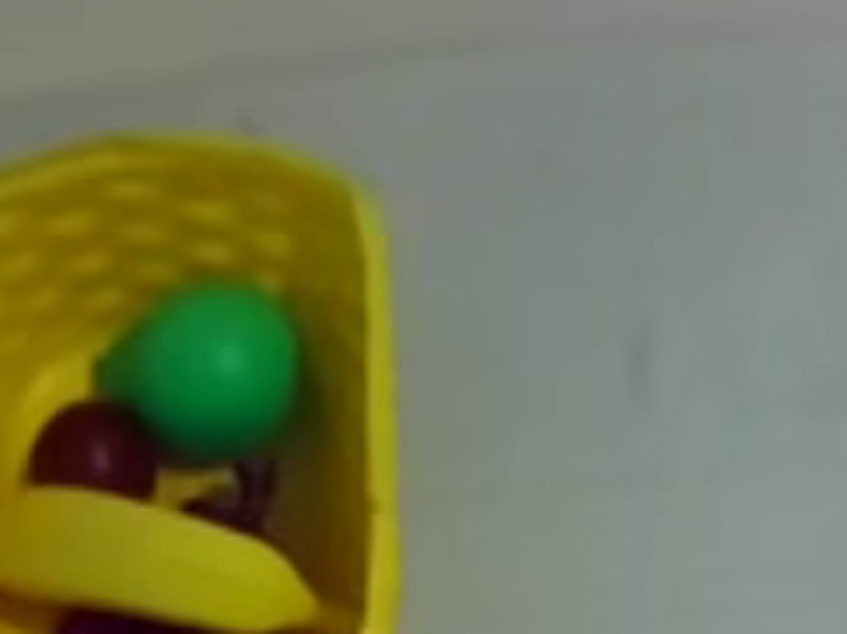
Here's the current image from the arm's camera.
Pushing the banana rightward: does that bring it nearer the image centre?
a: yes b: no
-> a: yes
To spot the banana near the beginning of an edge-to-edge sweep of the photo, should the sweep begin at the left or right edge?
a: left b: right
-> a: left
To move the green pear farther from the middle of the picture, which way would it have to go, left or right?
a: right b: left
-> b: left
